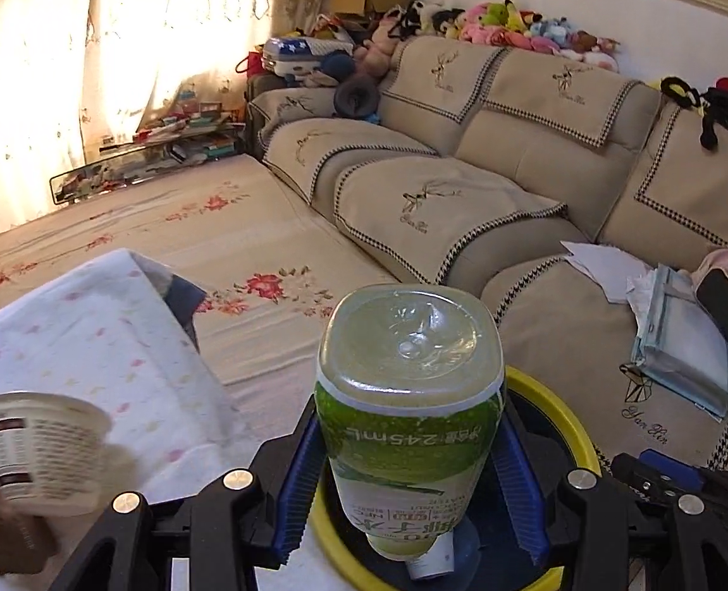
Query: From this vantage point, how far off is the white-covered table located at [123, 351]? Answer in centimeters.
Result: 26.5 cm.
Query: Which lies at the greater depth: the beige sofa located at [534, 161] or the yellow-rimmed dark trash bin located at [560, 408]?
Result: Farther: the beige sofa
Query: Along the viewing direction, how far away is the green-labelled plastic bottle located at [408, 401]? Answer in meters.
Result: Estimated at 0.083 m.
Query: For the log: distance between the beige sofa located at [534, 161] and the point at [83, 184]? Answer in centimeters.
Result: Straight line: 239.4 cm.
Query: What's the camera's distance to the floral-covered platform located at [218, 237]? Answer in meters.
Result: The camera is 1.445 m from the floral-covered platform located at [218, 237].
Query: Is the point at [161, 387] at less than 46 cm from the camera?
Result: yes
